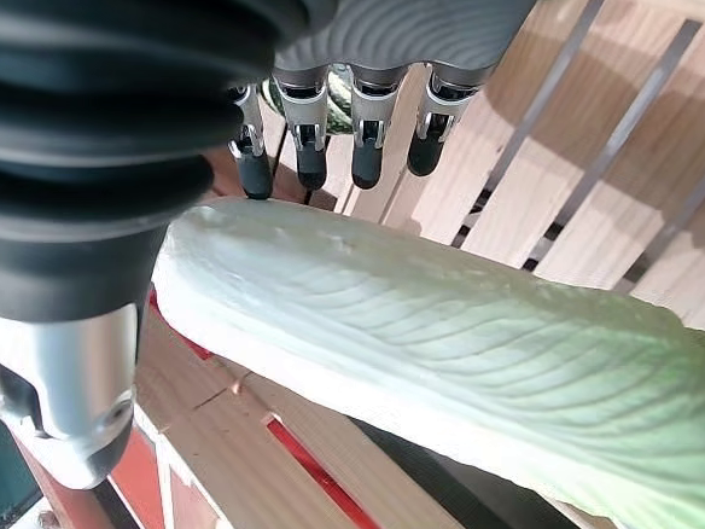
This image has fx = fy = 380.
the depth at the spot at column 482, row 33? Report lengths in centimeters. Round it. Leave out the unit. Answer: 8
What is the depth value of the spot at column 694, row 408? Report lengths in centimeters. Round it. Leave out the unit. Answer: 11
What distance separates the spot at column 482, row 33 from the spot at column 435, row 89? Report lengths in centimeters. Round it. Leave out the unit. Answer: 5
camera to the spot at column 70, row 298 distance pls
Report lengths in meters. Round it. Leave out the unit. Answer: 0.06
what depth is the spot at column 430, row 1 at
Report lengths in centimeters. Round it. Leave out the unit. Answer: 7
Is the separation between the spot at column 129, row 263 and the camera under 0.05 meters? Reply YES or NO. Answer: NO
